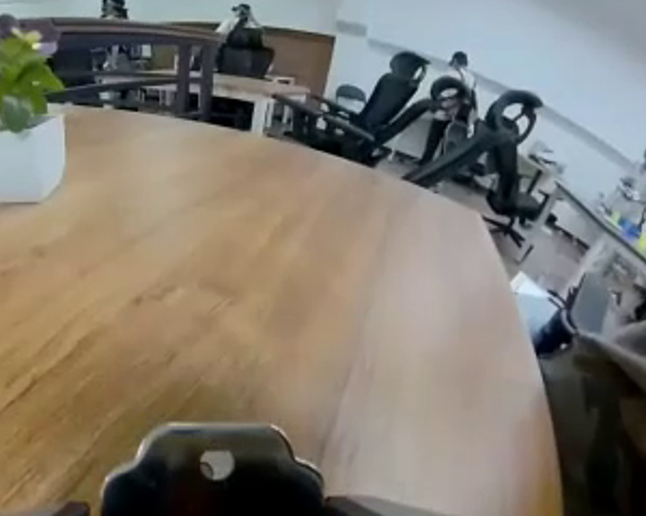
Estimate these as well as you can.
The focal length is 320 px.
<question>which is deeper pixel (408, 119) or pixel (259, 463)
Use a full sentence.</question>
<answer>Between pixel (408, 119) and pixel (259, 463), the object deeper in the scene is pixel (408, 119).</answer>
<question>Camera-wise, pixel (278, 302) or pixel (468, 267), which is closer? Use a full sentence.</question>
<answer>Looking at pixel (278, 302) and pixel (468, 267), the camera sits closer to pixel (278, 302).</answer>
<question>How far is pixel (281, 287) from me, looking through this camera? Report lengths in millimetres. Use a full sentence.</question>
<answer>Pixel (281, 287) has a depth from the camera of 212 millimeters.</answer>
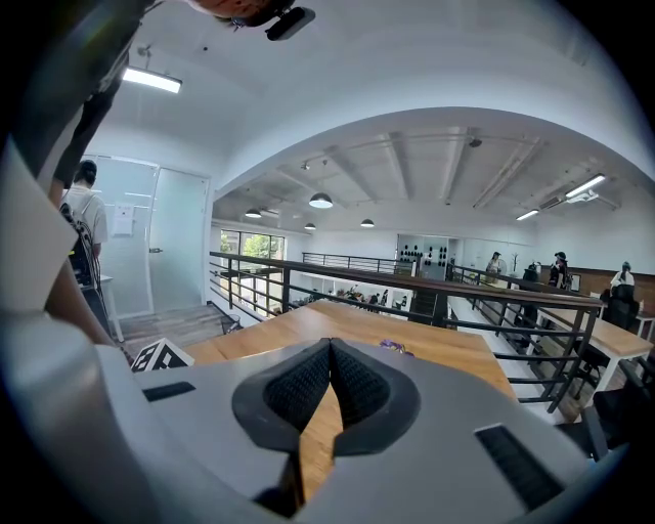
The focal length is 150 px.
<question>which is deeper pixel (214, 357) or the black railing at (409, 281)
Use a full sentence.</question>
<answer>Between pixel (214, 357) and the black railing at (409, 281), the object deeper in the scene is the black railing at (409, 281).</answer>
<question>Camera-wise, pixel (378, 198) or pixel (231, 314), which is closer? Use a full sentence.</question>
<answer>Looking at pixel (378, 198) and pixel (231, 314), the camera sits closer to pixel (231, 314).</answer>
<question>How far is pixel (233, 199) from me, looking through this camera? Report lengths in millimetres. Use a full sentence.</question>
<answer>Pixel (233, 199) has a depth from the camera of 4668 millimeters.</answer>
